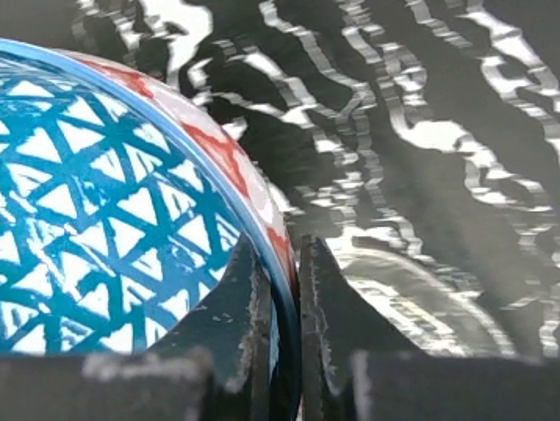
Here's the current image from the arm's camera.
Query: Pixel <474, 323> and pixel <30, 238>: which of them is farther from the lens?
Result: pixel <474, 323>
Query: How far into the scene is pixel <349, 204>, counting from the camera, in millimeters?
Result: about 304 millimetres
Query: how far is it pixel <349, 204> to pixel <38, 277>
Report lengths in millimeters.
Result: about 167 millimetres
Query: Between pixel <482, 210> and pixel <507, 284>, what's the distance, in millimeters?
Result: about 39 millimetres
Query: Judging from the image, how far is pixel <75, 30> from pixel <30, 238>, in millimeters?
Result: about 162 millimetres
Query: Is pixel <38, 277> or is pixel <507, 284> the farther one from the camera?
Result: pixel <507, 284>
